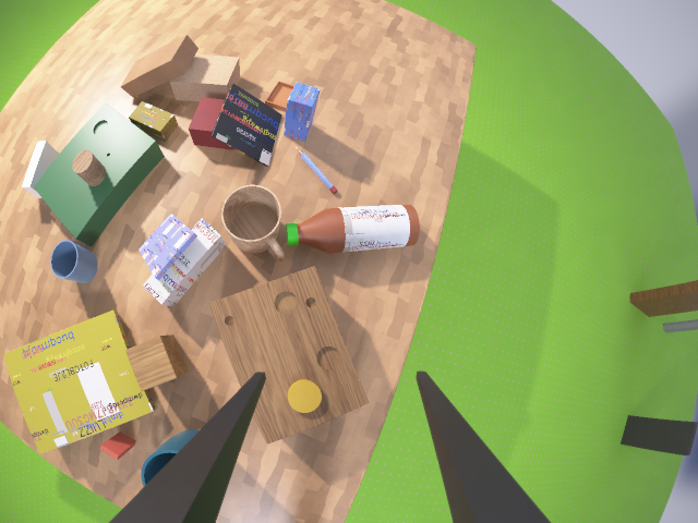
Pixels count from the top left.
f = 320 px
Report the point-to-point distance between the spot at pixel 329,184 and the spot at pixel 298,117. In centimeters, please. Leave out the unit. 11
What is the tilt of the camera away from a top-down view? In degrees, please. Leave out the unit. 18
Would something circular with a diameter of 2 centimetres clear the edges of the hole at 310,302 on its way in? no
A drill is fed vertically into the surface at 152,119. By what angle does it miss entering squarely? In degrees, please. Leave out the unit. 1
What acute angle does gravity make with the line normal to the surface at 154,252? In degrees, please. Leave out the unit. 42
